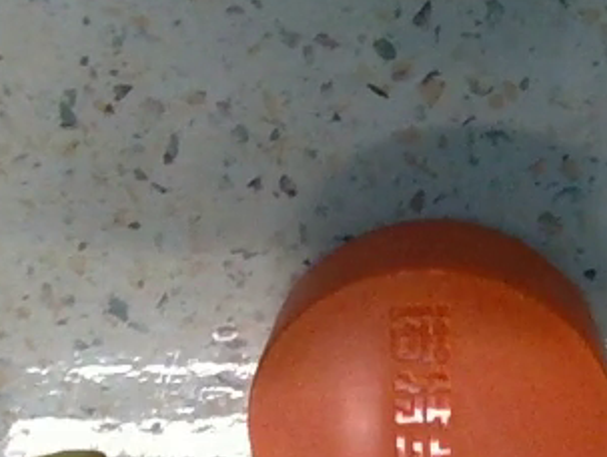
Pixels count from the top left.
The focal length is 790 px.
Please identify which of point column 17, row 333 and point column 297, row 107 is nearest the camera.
point column 297, row 107
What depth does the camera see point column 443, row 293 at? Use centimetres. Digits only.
9.8
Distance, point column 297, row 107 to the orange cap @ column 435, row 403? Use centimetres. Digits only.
4.5
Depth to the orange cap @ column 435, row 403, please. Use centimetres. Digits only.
10.3
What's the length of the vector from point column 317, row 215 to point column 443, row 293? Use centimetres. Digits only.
2.6
